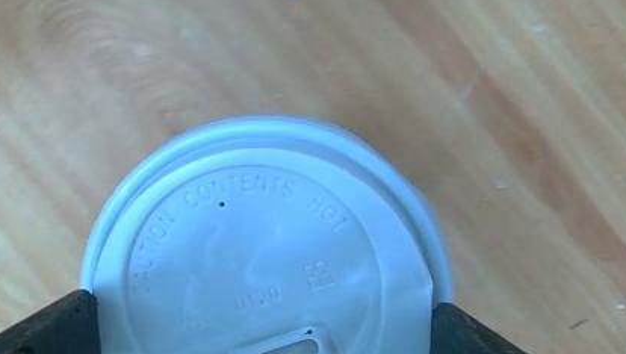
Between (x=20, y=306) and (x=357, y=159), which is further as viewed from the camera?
(x=20, y=306)

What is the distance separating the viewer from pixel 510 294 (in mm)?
252

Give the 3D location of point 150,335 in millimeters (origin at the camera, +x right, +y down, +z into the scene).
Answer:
(-36, 35, 140)

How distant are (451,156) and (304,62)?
0.211 ft

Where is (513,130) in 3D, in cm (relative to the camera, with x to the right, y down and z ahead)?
(7.4, -1.7, 24.4)

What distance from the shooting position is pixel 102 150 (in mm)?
243

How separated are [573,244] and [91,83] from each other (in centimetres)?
19.1

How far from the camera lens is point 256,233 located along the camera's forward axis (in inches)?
5.51

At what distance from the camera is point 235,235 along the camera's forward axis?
14.0cm

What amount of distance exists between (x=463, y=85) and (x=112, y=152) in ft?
0.434

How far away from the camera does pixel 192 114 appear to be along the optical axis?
0.242 meters

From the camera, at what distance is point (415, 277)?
0.139m

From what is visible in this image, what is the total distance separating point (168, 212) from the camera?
139mm

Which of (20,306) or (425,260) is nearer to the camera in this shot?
(425,260)

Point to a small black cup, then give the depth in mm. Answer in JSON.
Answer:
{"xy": [257, 280], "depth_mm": 141}

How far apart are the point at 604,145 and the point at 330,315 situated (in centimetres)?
15.3

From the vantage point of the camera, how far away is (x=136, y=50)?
0.239 metres
